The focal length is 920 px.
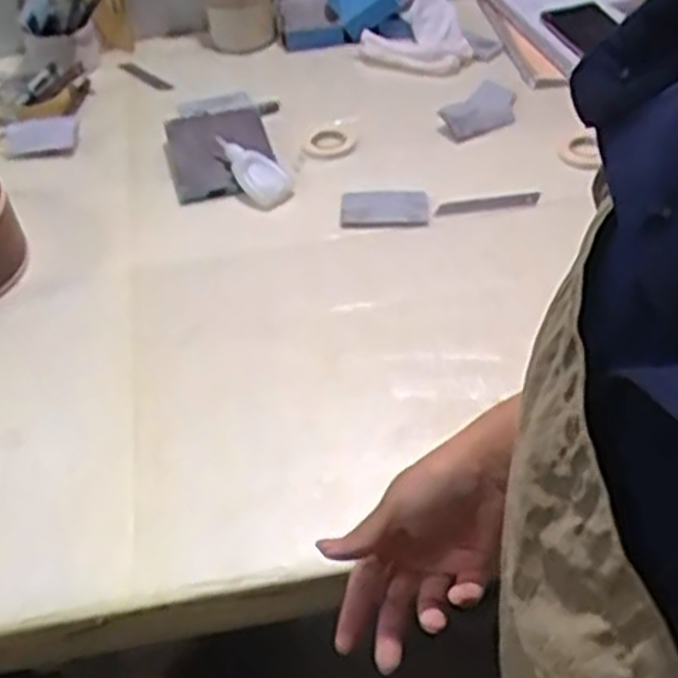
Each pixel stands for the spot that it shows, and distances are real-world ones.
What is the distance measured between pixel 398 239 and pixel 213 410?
22.8cm

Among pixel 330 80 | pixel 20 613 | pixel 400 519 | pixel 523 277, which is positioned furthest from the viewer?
pixel 330 80

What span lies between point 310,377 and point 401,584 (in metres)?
0.195

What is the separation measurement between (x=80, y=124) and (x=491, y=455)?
1.915ft

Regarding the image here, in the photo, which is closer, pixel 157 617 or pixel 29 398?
pixel 157 617

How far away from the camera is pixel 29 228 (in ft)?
2.665

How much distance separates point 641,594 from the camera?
0.217m

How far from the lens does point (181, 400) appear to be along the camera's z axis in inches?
27.81

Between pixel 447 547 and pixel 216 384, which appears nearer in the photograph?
pixel 447 547

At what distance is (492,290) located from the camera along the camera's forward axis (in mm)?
767

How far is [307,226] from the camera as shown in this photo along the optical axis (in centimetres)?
81.7

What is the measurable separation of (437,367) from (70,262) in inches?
13.33

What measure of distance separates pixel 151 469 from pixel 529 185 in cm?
42.3

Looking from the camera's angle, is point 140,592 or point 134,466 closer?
point 140,592

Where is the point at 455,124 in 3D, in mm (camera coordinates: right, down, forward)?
(114, -210, 898)

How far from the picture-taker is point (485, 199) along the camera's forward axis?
32.80 inches

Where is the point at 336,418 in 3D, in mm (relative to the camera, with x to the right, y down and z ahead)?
(-2, 58, 678)

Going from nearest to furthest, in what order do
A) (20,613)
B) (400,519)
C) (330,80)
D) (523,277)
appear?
(400,519) → (20,613) → (523,277) → (330,80)

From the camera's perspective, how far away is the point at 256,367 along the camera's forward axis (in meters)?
0.720

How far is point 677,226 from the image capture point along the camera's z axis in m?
0.237

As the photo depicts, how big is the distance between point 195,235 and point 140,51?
11.63 inches

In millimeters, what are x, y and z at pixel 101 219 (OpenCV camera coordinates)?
(-217, -109, 840)

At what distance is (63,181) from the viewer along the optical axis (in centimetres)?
86.4
